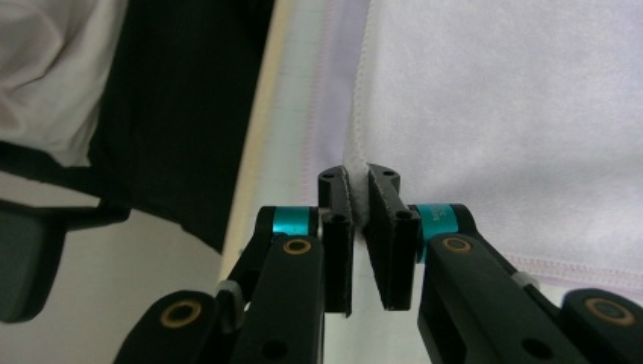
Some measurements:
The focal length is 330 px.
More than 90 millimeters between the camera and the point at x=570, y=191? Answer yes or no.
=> Yes.
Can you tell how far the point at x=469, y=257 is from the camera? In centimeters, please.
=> It's 6.6 centimeters away.
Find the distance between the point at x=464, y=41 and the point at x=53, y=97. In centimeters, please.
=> Straight line: 34.8 centimeters.
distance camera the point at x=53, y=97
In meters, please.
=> 0.302 meters, roughly.
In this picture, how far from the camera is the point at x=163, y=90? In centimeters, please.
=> It's 30.8 centimeters away.
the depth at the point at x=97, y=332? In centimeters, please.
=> Approximately 88.1 centimeters.
